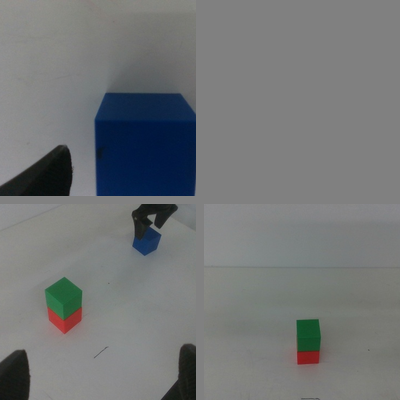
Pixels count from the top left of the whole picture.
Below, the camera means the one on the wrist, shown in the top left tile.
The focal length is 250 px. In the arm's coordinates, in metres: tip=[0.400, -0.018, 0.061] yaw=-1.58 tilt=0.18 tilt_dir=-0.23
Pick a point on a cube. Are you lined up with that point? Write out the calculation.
Cube: at (146, 142)
Spot straight below the gripper: (144, 165)
Error right in the image ≈ 0.001 m
Error up in the image ≈ 0.011 m
Image right, in the arm's axes = (cos(yaw), sin(yaw)) = (cos(-1.58), sin(-1.58)) = (-0.009, -1.000)
Image up, in the arm's axes = (-sin(yaw), cos(yaw)) = (1.000, -0.009)
Move = error right × image right + error up × image up = 0.001 × (-0.009, -1.000) + 0.011 × (1.000, -0.009) = (0.011, -0.001) m
New position = tip + move = (0.400, -0.018) + (0.011, -0.001) = (0.411, -0.019) m
Length of the move = √(0.011² + (-0.001)²) = 0.011 m
Lined up (within 0.02 m)? 0.011 < 0.02, so yes
